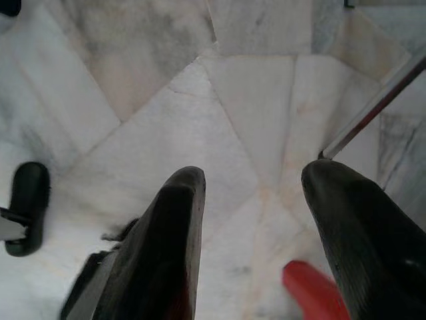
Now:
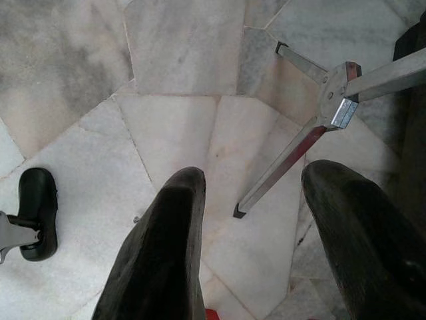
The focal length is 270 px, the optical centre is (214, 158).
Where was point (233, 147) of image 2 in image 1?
[312, 102]
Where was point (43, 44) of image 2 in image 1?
[131, 12]
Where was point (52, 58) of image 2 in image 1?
[141, 25]
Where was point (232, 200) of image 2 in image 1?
[315, 153]
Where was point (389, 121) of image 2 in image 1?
out of view
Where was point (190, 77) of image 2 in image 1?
[269, 38]
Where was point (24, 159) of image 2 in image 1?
[120, 122]
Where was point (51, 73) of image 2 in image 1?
[140, 40]
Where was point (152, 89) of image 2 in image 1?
[234, 51]
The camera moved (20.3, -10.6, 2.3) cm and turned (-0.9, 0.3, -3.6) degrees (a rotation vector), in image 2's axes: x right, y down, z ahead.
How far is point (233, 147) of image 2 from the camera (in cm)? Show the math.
Same point in image 1: (312, 102)
Lens distortion: small
With the camera's turn undone = (312, 102) rotated by (0.9, -0.3, 3.6) degrees = (314, 104)
Disparity in x = 314 - 233 = 81 px
Pixels from centre = 314 - 214 = 100 px
Depth = (focal length · move right - pixels from centre · move ahead) / disparity = (270 · 20.3 - 100 · 2.3) / 81 = (5481 - 230) / 81 = 5251 / 81 = 64.8 cm
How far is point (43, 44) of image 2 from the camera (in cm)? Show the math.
Same point in image 1: (131, 12)
Lens distortion: small
With the camera's turn undone = (131, 12) rotated by (0.9, -0.3, 3.6) degrees = (138, 1)
Disparity in x = 138 - 43 = 95 px
Pixels from centre = 138 - 214 = -76 px
Depth = (focal length · move right - pixels from centre · move ahead) / disparity = (270 · 20.3 - (-76) · 2.3) / 95 = (5481 - (-174.8)) / 95 = 5655.8 / 95 = 59.5 cm
